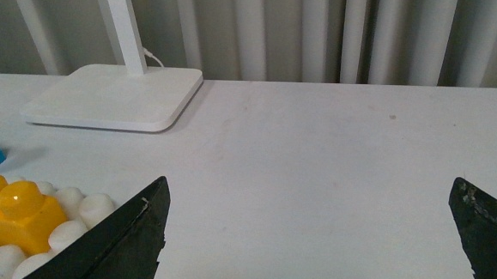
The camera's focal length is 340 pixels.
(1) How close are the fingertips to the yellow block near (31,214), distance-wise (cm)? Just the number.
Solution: 26.2
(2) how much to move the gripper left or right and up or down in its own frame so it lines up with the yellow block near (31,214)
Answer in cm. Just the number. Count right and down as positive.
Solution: [-19.7, 13.3]
